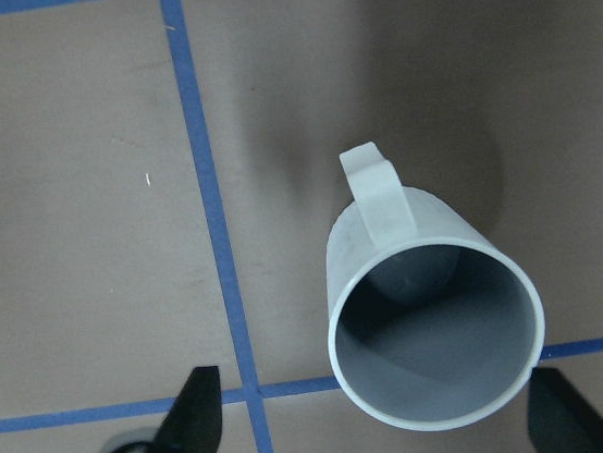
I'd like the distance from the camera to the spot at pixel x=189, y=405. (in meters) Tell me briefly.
From where the picture was taken, the spot at pixel x=189, y=405 is about 0.127 meters away.

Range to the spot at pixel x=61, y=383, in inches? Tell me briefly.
Measured from the camera, the spot at pixel x=61, y=383 is 12.0 inches away.

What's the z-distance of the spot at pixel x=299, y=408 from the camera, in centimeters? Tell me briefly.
The spot at pixel x=299, y=408 lies at roughly 31.4 centimeters from the camera.

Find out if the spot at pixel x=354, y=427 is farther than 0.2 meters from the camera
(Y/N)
Y

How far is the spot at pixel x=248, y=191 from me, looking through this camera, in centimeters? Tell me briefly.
The range from the camera to the spot at pixel x=248, y=191 is 26.5 centimeters.

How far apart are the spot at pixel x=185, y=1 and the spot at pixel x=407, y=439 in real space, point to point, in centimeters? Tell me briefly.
distance from the spot at pixel x=185, y=1 to the spot at pixel x=407, y=439 is roughly 28.4 centimeters

